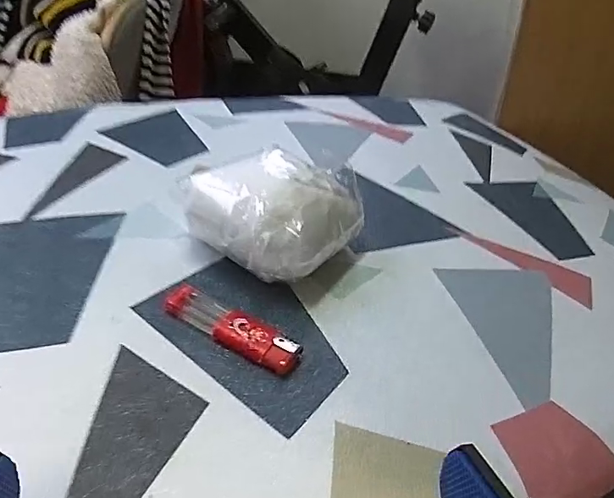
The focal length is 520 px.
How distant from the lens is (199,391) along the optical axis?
0.831ft

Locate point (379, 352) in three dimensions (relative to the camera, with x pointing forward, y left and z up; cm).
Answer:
(29.8, -4.3, -6.0)

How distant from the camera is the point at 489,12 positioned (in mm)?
1192

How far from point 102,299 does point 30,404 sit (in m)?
0.089

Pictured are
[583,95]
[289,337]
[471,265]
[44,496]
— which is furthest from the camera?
[583,95]

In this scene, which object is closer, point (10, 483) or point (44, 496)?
point (10, 483)

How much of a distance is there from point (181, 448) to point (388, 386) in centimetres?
11.7

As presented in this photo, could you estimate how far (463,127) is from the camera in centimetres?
69.1

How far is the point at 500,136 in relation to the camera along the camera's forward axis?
2.287 ft

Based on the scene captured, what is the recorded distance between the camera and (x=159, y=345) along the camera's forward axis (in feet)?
0.903

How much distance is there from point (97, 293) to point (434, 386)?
0.685ft

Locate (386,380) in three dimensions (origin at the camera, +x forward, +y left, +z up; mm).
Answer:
(280, -45, -72)

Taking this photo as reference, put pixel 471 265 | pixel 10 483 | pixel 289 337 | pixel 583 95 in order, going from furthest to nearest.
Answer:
1. pixel 583 95
2. pixel 471 265
3. pixel 289 337
4. pixel 10 483

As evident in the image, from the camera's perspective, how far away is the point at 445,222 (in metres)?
0.445

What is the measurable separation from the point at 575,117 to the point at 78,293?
2.518 feet

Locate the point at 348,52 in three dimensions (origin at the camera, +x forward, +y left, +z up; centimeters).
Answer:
(137.3, -12.7, 54.2)

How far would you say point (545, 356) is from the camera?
317 mm

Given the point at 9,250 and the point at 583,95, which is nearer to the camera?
the point at 9,250

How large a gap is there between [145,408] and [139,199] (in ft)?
0.701

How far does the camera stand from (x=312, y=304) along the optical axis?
0.325m

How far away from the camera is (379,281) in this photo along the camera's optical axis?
357 mm

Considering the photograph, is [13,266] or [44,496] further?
[13,266]

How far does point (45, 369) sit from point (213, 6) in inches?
44.13
